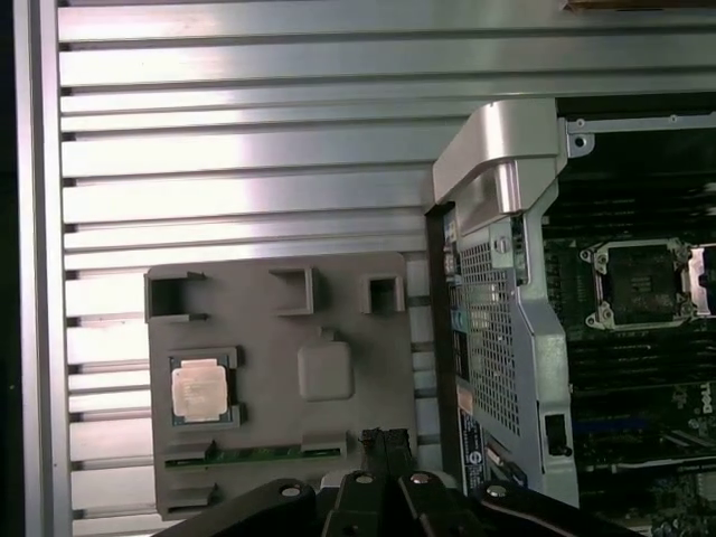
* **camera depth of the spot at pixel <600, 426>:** 35.7 cm
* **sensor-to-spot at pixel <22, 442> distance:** 36.7 cm
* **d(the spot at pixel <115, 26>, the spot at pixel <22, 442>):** 36.6 cm
